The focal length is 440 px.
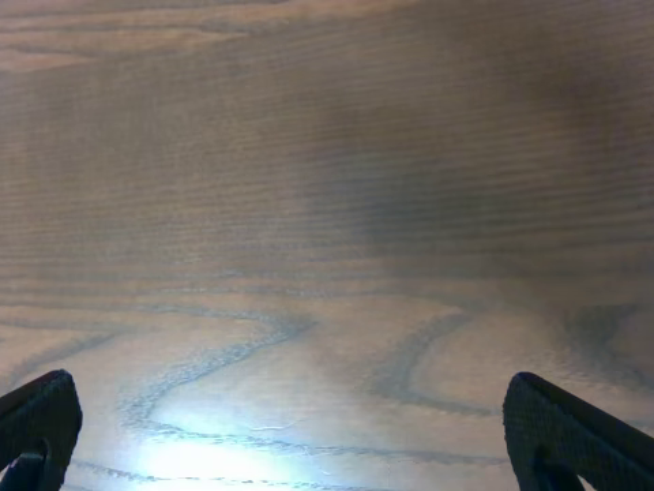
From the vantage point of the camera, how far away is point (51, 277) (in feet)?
0.828

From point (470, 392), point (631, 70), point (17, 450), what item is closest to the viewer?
point (17, 450)

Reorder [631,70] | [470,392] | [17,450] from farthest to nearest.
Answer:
[631,70]
[470,392]
[17,450]

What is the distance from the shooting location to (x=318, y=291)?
240mm

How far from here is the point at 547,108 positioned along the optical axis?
0.819 feet

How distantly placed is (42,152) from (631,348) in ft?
1.146

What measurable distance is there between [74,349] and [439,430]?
0.205 metres

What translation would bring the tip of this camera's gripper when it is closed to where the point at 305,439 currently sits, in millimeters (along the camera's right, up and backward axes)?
(-2, -65, -132)

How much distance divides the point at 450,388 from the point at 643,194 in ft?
0.455

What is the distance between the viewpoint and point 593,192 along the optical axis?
0.787ft

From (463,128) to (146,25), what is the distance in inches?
8.34

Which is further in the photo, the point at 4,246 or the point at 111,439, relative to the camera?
the point at 4,246

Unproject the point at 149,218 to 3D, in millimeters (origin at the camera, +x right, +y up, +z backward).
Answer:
(-106, 16, -254)

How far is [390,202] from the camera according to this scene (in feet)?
0.808

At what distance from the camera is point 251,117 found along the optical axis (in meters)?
0.262

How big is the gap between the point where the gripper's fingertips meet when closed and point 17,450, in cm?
5.0

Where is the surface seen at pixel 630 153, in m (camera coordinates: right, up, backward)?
(0.156, 0.048, -0.242)

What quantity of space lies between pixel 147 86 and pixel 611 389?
0.305 meters

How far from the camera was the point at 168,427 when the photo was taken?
23.2 centimetres

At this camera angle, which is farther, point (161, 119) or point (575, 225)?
point (161, 119)

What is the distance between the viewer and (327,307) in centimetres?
23.8

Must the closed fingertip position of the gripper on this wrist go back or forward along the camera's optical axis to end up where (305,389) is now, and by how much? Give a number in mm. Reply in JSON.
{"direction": "forward", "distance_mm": 137}

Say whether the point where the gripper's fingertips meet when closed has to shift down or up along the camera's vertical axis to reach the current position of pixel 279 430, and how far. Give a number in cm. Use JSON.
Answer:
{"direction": "down", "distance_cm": 6.2}

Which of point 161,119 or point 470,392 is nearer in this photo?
point 470,392

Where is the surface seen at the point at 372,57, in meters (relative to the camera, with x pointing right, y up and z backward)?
(0.026, 0.110, -0.263)

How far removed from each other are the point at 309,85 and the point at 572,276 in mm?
176

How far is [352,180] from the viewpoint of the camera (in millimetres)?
250
